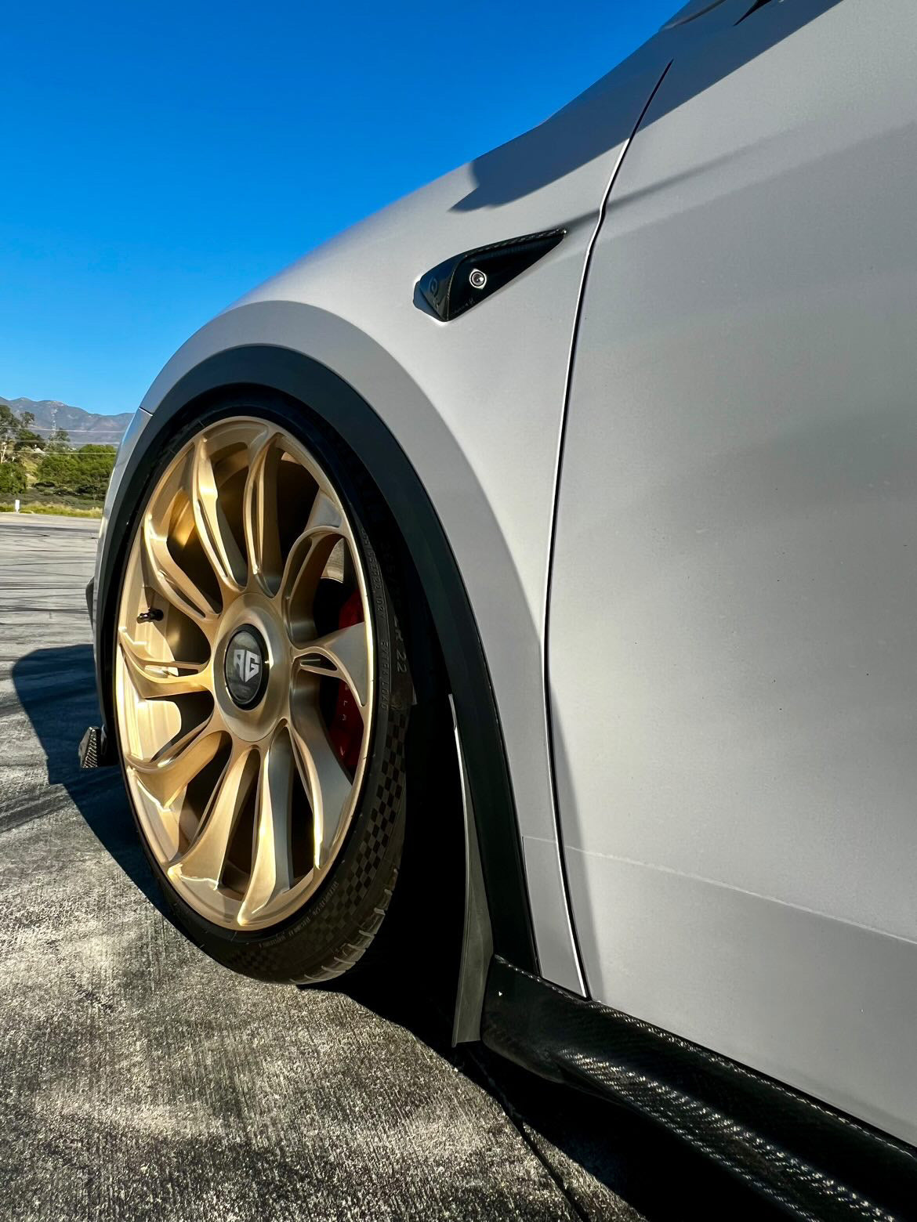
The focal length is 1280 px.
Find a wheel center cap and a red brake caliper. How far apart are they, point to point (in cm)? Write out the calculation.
Wheel center cap: at (246, 666), depth ~ 154.6 cm
Red brake caliper: at (345, 699), depth ~ 154.9 cm
Gap in the image plane ~ 12.6 cm
Depth gap = 154.9 - 154.6 = 0.3 cm
Total distance = sqrt(gap in the image plane**2 + depth gap**2) = sqrt(12.6**2 + 0.3**2) = 12.6 cm
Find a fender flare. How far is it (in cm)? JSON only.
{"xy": [428, 569], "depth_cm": 127.7}
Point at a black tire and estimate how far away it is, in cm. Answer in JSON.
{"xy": [384, 774], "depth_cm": 132.9}
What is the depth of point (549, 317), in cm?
119.4
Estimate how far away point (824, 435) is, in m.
1.009
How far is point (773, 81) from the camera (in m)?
1.083
